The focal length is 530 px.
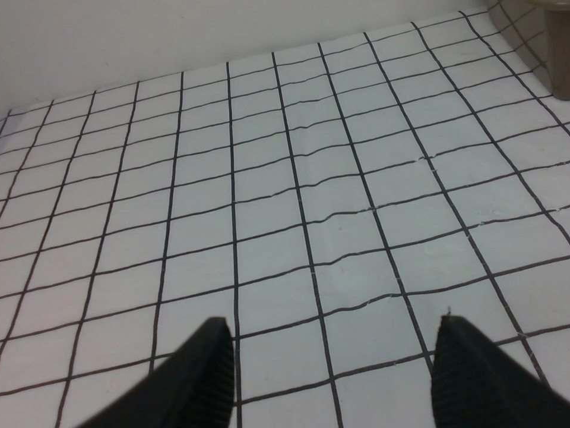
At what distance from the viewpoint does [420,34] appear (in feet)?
1.695

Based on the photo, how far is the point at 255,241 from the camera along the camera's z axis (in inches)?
13.82

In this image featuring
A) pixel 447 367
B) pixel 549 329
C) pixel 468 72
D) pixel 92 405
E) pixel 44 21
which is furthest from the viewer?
pixel 44 21

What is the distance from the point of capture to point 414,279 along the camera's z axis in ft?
0.971

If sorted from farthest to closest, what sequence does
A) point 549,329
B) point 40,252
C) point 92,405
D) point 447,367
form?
point 40,252, point 92,405, point 549,329, point 447,367

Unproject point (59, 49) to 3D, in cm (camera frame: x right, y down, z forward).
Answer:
(-22.4, -16.4, 55.7)

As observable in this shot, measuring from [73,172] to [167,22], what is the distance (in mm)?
182

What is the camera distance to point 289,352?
28.0cm

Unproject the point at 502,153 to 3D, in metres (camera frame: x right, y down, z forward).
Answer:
(0.148, -0.041, 0.359)

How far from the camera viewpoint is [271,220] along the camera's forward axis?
14.27 inches

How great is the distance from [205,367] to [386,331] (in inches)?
7.67

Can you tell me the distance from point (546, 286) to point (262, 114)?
281 mm

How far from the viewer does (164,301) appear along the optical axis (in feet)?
1.077

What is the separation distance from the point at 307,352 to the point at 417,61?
12.18 inches

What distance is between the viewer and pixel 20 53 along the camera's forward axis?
0.559 metres

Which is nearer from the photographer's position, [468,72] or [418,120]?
[418,120]

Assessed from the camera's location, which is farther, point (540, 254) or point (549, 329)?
point (540, 254)

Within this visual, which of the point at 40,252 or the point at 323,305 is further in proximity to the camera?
the point at 40,252

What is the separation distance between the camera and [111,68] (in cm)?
57.2

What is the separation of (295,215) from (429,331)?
127mm

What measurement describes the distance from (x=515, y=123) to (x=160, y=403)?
36.2 cm

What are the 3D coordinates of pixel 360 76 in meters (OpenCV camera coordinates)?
(0.068, -0.124, 0.483)

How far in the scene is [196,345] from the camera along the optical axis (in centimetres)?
10.0
